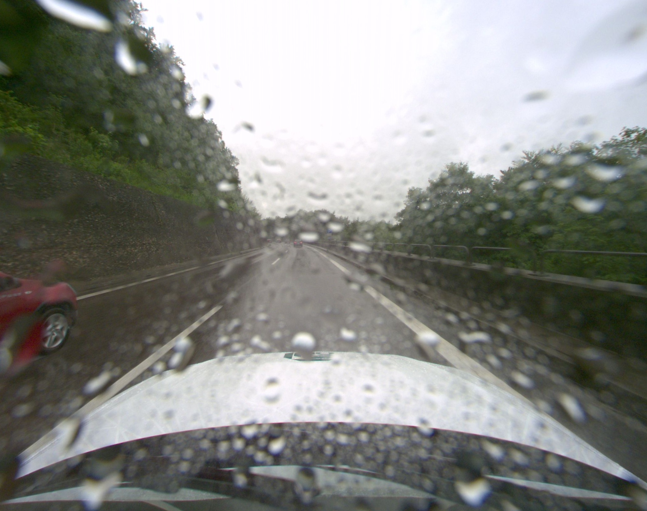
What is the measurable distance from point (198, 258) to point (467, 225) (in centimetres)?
2285

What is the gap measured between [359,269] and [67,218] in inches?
469

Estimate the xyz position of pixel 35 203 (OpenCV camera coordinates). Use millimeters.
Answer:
(-8772, -1551, 8680)

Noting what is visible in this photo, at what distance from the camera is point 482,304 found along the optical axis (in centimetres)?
626

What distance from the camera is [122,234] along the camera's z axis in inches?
500

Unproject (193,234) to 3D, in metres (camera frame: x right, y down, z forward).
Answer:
(-9.44, -1.51, 21.48)

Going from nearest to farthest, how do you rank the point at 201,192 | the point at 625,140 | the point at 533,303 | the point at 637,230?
the point at 533,303
the point at 625,140
the point at 637,230
the point at 201,192

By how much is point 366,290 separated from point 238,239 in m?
30.0

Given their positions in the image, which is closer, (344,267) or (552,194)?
(344,267)

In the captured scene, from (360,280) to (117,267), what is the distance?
31.6 ft

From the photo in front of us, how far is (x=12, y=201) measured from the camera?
7881 millimetres

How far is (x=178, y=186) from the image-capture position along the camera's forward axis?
92.2ft

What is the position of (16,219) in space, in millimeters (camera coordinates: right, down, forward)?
(-8533, -991, 7906)

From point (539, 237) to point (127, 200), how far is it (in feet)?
113

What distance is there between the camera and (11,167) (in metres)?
8.07

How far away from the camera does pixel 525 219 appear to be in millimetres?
29069

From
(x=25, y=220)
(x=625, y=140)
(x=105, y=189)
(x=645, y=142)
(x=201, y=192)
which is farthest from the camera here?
(x=201, y=192)

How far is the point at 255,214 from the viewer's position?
65.6m

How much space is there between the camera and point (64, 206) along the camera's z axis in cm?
976

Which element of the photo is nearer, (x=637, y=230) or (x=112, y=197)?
(x=112, y=197)

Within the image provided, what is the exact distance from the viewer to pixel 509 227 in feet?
90.5

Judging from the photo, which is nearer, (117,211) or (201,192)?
(117,211)

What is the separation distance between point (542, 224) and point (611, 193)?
8744mm
